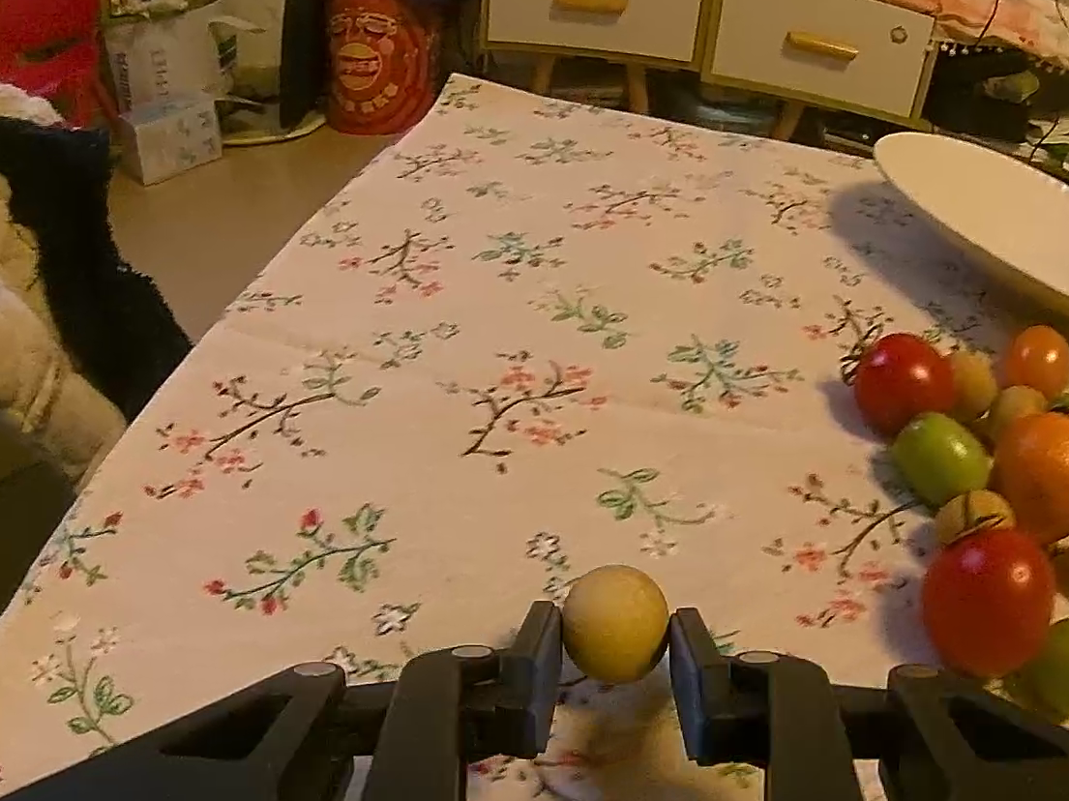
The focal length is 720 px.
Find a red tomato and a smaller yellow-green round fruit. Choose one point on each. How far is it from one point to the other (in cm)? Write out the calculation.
Red tomato: pixel (986, 601), depth ≈ 16.0 cm
Smaller yellow-green round fruit: pixel (615, 609), depth ≈ 13.6 cm
Difference across the image ≈ 9.3 cm
Depth difference = 16.0 - 13.6 = 2.4 cm
Straight-line distance = √(difference across the image² + depth difference²) = √(9.3² + 2.4²) = 9.6 cm
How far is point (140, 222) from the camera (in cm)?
96.9
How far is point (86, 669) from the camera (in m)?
0.145
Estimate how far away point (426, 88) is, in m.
1.230
